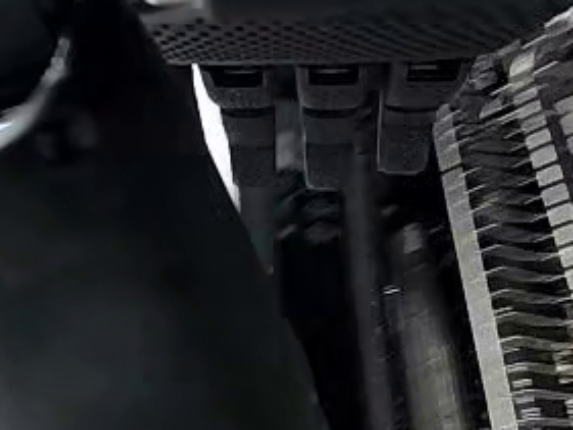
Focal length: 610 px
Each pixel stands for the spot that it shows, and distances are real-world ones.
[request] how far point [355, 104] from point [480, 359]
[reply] Approximately 14.6 in
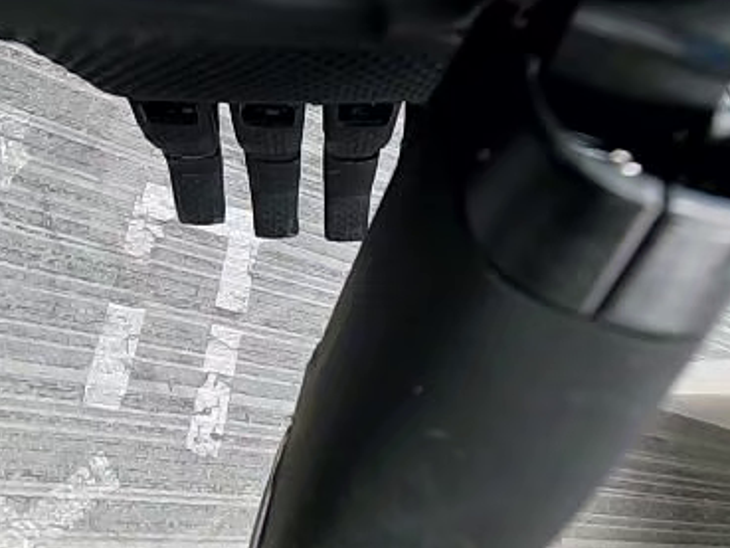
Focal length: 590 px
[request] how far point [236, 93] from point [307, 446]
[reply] Approximately 1.8 in
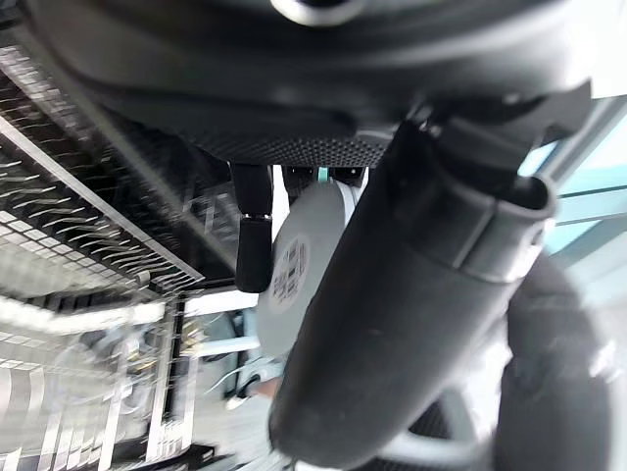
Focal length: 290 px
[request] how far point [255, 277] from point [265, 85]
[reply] Approximately 4.4 in
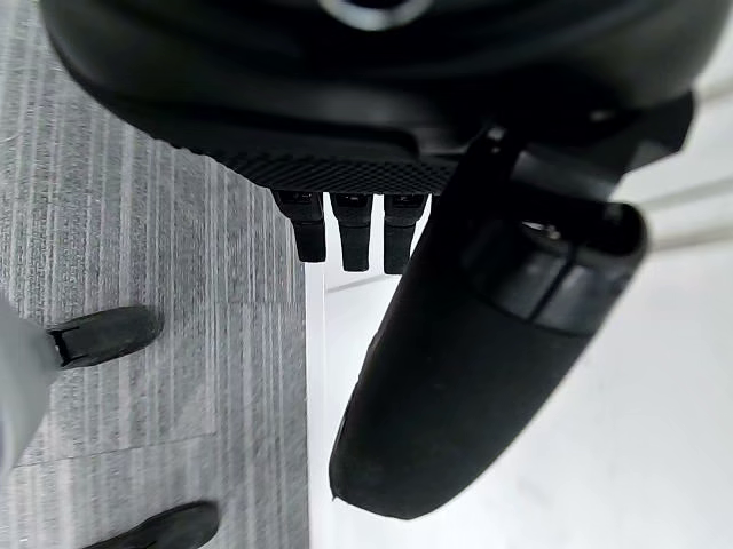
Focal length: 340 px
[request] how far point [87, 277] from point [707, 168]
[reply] Approximately 25.7 in
